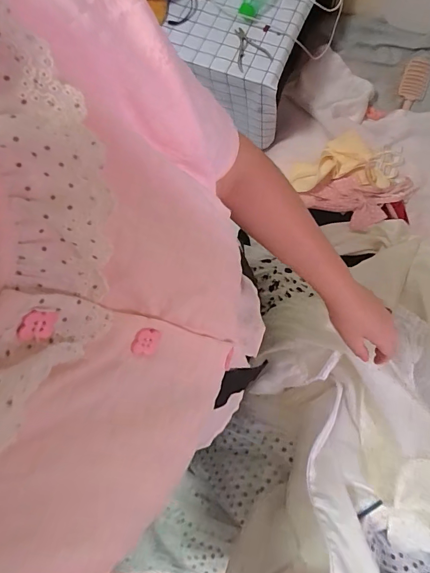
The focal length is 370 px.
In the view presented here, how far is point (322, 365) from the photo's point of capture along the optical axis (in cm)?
58.0

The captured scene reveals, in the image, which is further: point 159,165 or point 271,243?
point 271,243

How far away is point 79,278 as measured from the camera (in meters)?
0.210

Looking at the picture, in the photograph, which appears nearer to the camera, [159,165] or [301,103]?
[159,165]

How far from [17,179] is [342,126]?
0.872 m

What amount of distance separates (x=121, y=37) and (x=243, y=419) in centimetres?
58.0

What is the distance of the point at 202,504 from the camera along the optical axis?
26.96 inches

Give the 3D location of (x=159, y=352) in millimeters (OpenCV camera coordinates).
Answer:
(-31, 35, 247)

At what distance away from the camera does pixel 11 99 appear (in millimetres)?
165

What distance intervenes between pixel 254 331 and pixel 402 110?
752 millimetres

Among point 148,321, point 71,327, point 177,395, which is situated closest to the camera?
point 71,327

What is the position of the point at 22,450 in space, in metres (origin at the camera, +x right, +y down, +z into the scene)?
(-0.086, 0.070, 0.208)

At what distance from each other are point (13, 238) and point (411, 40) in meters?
1.105

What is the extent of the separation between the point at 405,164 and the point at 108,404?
2.887 feet

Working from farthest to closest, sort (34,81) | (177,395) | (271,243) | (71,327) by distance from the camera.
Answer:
(271,243), (177,395), (71,327), (34,81)

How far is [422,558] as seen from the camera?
57.8 cm

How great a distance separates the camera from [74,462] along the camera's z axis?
0.223 metres

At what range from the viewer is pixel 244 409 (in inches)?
25.69

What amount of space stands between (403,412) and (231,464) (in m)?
0.277

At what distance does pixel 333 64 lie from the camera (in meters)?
0.874

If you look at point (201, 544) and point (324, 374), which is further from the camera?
point (201, 544)

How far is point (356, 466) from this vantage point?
574 millimetres

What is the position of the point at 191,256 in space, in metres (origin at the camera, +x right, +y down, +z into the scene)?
(-0.013, -0.023, 0.245)
